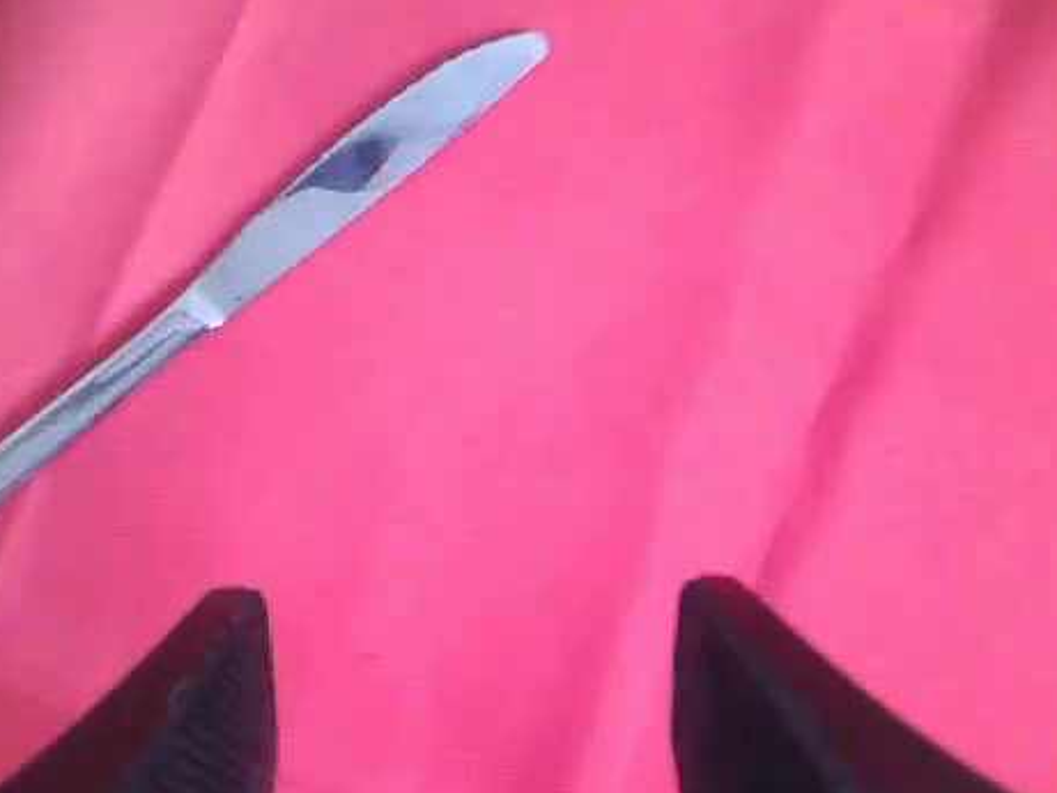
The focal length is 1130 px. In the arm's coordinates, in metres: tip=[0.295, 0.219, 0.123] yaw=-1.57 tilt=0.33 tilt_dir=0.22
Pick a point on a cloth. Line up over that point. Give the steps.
Cloth: at (796, 293)
Spot straight below the gripper: (496, 476)
Offset right in the image ≈ 0.067 m
Offset up in the image ≈ 0.043 m
Image right, in the arm's axes = (cos(yaw), sin(yaw)) = (cos(-1.57), sin(-1.57)) = (0.001, -1.000)
Image up, in the arm's axes = (-sin(yaw), cos(yaw)) = (1.000, 0.001)
Move = offset right × image right + offset up × image up = 0.067 × (0.001, -1.000) + 0.043 × (1.000, 0.001) = (0.043, -0.067) m
Target = tip + move = (0.295, 0.219) + (0.043, -0.067) = (0.338, 0.152) m
Length of the move = √(0.043² + (-0.067)²) = 0.080 m
Lined up before moving (within 0.02 m)? 0.080 ≥ 0.02, so no
